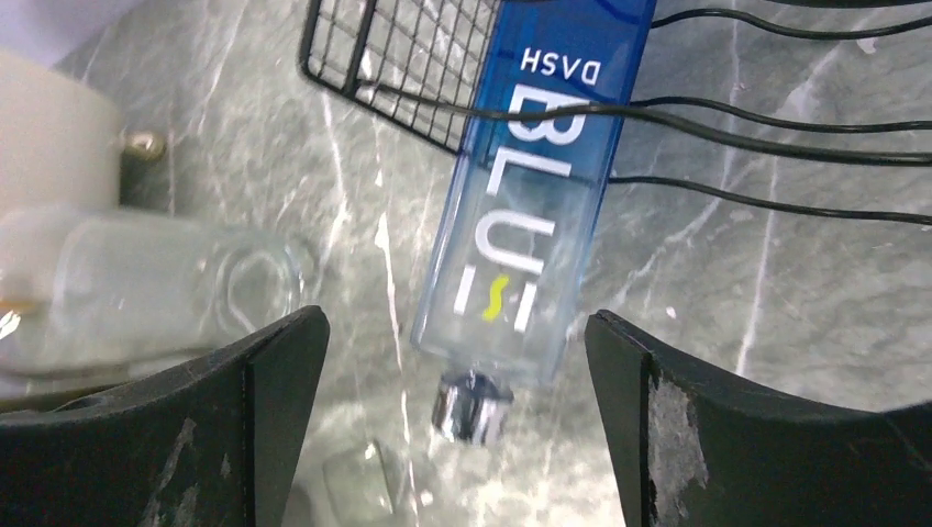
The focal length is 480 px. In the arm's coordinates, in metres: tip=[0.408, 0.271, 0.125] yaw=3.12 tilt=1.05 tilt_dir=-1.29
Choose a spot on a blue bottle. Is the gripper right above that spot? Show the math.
Blue bottle: at (496, 312)
Going straight down, the gripper lands at: (507, 319)
Gap right in the picture ~ -0.004 m
Gap up in the picture ~ 0.003 m
Picture right, in the arm's axes = (cos(yaw), sin(yaw)) = (cos(3.12), sin(3.12)) = (-1.000, 0.022)
Picture up, in the arm's axes = (-sin(yaw), cos(yaw)) = (-0.022, -1.000)
Move = gap right * picture right + gap up * picture up = -0.004 * (-1.000, 0.022) + 0.003 * (-0.022, -1.000) = (0.004, -0.003) m
Target = tip + move = (0.408, 0.271) + (0.004, -0.003) = (0.412, 0.268) m
Distance to move = sqrt(0.004**2 + (-0.003)**2) = 0.005 m
Lined up (within 0.02 m)? 0.005 < 0.02, so yes
